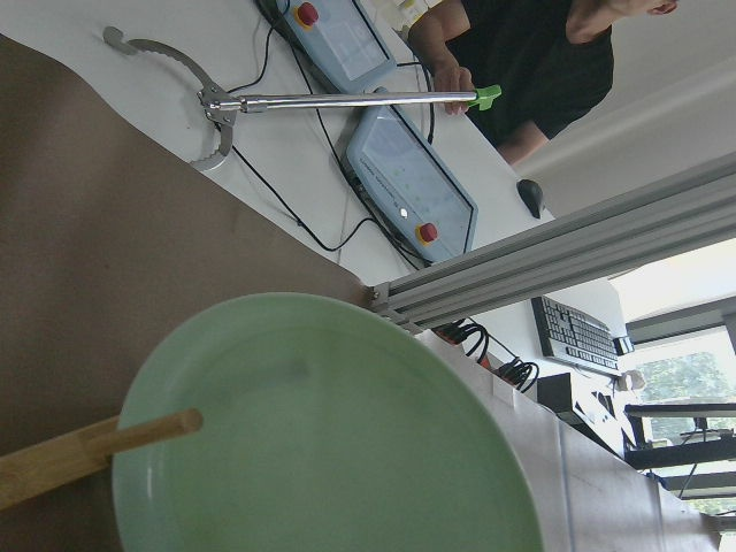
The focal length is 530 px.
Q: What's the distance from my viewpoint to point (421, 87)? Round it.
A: 111 centimetres
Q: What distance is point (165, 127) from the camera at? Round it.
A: 55 centimetres
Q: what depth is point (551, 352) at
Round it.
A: 115 centimetres
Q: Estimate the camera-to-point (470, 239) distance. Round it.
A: 97 centimetres
